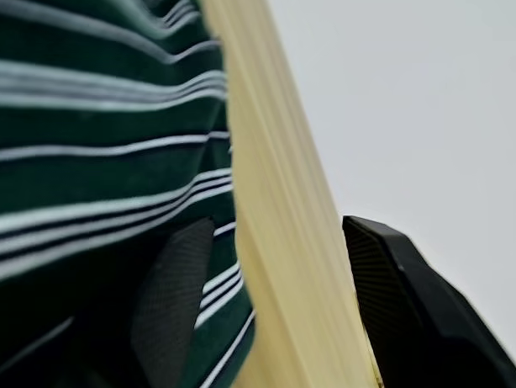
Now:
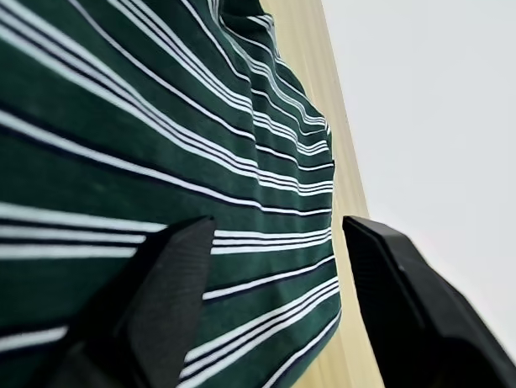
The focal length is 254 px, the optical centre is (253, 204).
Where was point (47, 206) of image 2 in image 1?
moved
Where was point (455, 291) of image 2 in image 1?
on the gripper
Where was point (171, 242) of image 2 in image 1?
on the gripper
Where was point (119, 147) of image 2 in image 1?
moved
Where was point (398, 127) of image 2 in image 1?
[340, 69]
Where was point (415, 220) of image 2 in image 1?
[363, 171]
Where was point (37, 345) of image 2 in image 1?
on the gripper
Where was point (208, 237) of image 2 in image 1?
on the gripper
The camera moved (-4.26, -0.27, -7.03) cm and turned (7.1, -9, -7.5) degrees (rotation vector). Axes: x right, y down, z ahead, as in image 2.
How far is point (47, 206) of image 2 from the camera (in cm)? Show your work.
Same point in image 1: it moved, so can't triangulate
Depth by eye ≈ 7.2 cm
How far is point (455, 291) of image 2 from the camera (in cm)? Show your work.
Same point in image 1: it moves with the camera, so can't triangulate
Depth by eye ≈ 6.1 cm
